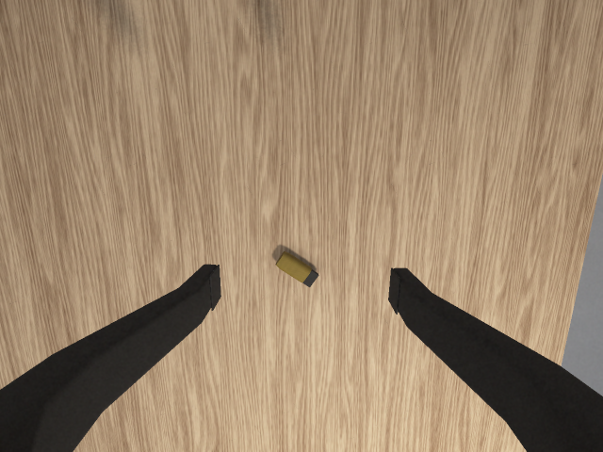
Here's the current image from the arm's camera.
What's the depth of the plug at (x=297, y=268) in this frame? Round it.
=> About 33 cm
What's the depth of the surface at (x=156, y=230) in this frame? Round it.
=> About 33 cm
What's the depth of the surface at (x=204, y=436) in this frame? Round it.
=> About 39 cm
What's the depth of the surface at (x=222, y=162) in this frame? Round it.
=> About 32 cm
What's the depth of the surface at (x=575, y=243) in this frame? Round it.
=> About 34 cm
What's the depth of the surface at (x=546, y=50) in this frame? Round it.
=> About 30 cm
